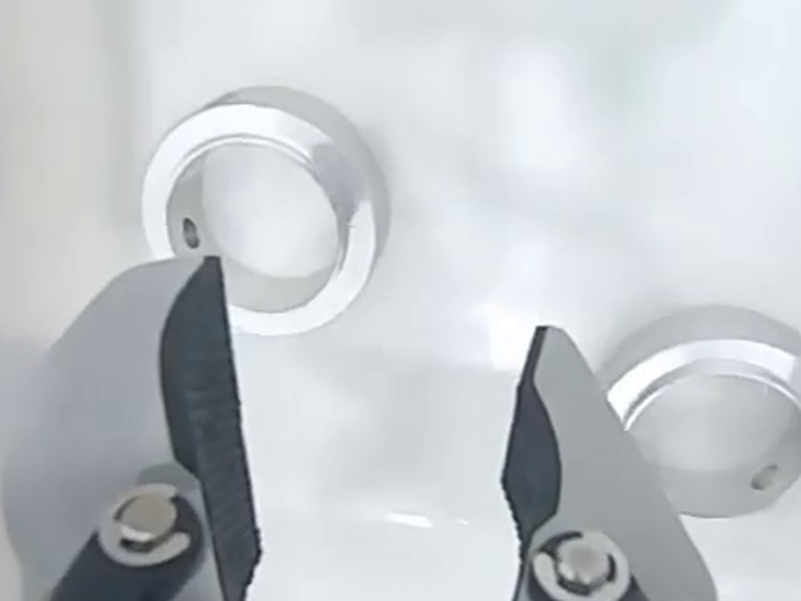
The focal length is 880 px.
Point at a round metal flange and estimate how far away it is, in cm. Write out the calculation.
Location: (286, 292)
Edge pixels: (180, 123), (363, 286)
Span in pixels = √((363 − 180)² + (286 − 123)²) = 245 px
True span ≈ 4.8 cm
Distance = focal length × true span ÷ span in pixels = 880 × 4.8 ÷ 245 = 17.2 cm
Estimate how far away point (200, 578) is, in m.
0.085
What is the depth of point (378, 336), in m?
0.198
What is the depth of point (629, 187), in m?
0.170
